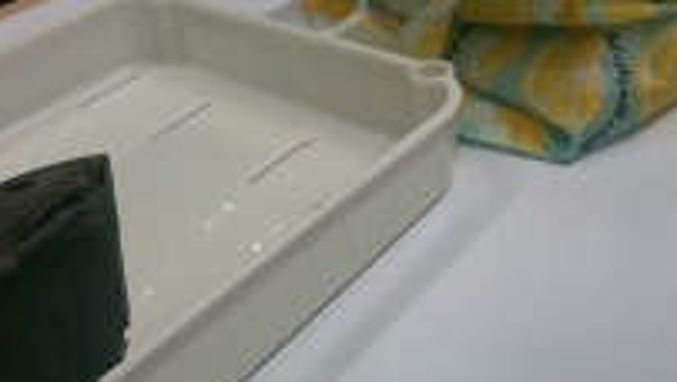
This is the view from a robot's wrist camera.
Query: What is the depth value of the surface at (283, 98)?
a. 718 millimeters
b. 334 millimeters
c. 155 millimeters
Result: b
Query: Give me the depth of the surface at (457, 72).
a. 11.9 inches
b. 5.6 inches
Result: a
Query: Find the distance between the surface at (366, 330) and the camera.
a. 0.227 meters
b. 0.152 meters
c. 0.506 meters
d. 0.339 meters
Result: a
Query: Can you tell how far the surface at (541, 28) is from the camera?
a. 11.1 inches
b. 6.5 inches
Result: a
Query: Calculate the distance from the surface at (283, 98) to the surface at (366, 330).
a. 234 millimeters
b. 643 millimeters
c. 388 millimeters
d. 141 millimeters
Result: d
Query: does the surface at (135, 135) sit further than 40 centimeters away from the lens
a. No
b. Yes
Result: a
